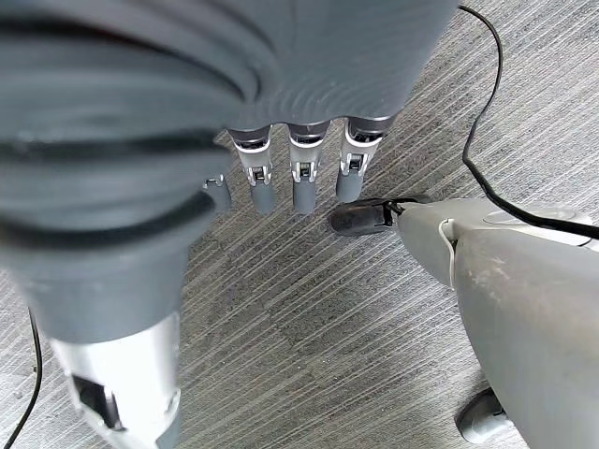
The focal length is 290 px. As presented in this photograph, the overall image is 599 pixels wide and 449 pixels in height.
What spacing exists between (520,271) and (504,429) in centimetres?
65.5

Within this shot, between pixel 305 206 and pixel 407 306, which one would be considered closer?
pixel 305 206

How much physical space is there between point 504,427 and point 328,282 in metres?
0.453

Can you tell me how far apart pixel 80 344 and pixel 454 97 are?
634mm

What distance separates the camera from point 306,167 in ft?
0.602

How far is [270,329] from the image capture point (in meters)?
0.680

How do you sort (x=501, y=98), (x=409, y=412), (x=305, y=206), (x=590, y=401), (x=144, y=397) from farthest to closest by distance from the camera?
1. (x=409, y=412)
2. (x=501, y=98)
3. (x=305, y=206)
4. (x=590, y=401)
5. (x=144, y=397)

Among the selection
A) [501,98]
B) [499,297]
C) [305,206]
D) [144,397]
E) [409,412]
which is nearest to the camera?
[144,397]

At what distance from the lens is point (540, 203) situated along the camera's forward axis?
526 millimetres

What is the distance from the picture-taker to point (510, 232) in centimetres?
21.3

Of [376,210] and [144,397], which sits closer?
[144,397]

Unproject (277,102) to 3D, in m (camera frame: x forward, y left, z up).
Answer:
(0.092, 0.003, 0.043)

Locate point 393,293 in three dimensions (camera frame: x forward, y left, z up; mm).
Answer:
(603, -219, -108)

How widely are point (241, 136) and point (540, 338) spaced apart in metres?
0.166

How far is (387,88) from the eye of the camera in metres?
0.099

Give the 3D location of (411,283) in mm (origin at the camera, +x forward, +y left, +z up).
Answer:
(591, -250, -87)

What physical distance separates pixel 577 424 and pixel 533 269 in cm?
7.5

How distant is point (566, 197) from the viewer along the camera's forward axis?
0.516 meters

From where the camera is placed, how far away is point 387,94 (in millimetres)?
102

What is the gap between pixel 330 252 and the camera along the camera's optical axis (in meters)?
0.615

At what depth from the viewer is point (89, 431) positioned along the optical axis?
81.0cm

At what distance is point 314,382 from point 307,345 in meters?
0.090

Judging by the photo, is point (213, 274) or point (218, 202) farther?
point (213, 274)
